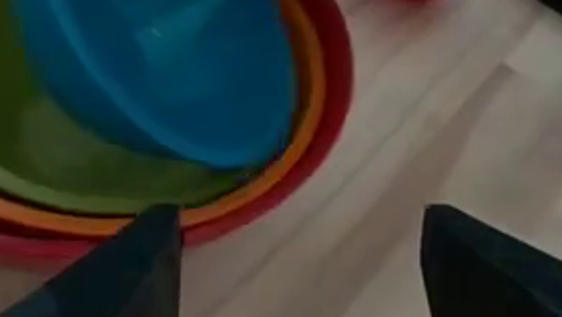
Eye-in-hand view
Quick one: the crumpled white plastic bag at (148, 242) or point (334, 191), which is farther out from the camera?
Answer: I can't answer that: there isn't a crumpled white plastic bag in the photo.
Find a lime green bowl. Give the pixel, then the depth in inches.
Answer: (11, 121), 13 inches
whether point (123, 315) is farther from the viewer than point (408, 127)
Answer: no
